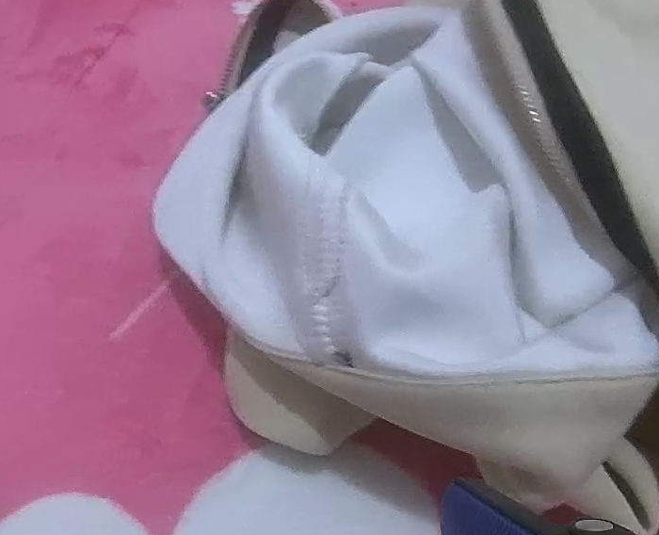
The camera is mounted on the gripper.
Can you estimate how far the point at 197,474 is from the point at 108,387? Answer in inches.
It's about 1.9 inches.
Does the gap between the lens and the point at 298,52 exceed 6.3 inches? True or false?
true
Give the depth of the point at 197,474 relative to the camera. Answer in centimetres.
23.3 centimetres or so.
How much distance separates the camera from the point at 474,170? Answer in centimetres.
23.2 centimetres.
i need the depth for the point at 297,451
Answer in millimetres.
Close to 241 millimetres.
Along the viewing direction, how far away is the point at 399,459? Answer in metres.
That's 0.242 metres.
